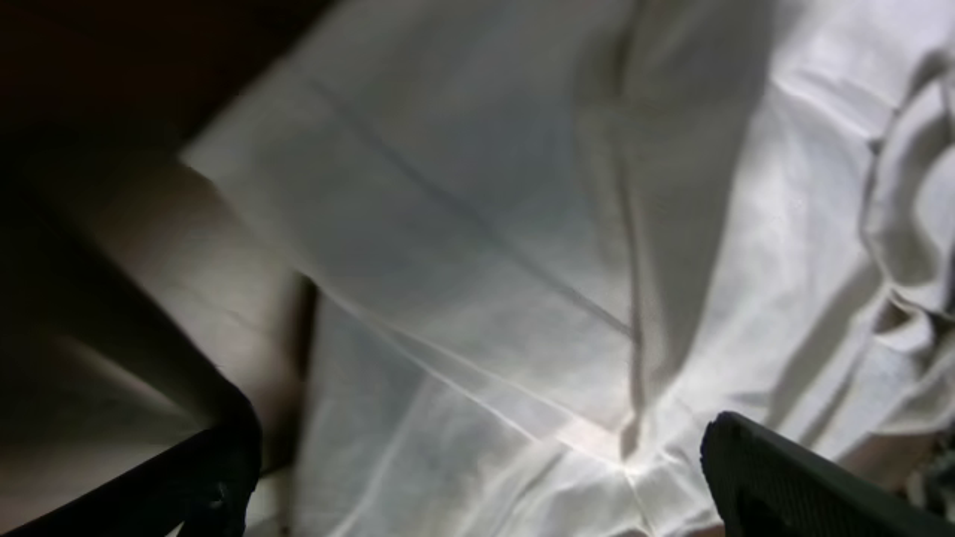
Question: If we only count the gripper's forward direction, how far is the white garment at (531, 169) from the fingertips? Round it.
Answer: 0.02 m

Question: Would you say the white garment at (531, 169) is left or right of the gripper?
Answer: Right

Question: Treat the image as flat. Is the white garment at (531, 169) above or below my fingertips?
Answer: Above

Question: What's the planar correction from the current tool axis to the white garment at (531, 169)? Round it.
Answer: Right 0.01 m, up 0.05 m

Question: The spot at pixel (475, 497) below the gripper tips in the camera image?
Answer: Yes

